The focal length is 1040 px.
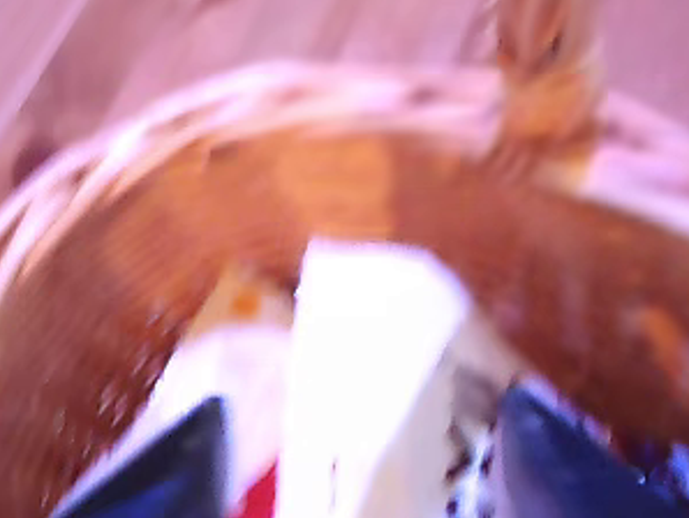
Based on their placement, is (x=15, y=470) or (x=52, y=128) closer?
(x=15, y=470)

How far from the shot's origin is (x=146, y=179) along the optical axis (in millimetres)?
240

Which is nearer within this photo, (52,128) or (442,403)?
(442,403)

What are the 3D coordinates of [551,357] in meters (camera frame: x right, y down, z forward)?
(0.049, 0.023, 0.249)

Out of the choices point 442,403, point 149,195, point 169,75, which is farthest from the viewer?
point 169,75

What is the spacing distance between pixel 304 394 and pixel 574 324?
7.0 cm

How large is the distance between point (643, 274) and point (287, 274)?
3.98 inches

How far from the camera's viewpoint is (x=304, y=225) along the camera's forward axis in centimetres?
26.0

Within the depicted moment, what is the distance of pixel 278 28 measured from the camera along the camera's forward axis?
419 millimetres

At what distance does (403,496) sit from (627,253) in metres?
0.065

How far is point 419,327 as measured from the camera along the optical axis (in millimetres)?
198

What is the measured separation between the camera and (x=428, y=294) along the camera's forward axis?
202 mm

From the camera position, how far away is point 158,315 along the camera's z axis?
27.8 centimetres

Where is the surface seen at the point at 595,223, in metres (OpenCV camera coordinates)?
(0.049, -0.007, 0.205)

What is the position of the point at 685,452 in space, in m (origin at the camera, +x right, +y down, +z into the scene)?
(0.072, 0.041, 0.226)

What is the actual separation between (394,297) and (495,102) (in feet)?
0.142

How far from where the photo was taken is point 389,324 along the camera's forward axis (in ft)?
0.654

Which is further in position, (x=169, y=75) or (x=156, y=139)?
(x=169, y=75)

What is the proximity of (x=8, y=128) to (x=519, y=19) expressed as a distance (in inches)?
12.57

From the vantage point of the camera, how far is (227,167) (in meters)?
0.243

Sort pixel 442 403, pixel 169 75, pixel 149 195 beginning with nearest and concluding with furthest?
pixel 442 403
pixel 149 195
pixel 169 75

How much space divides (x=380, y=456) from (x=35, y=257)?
3.66 inches

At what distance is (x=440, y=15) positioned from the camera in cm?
39.6
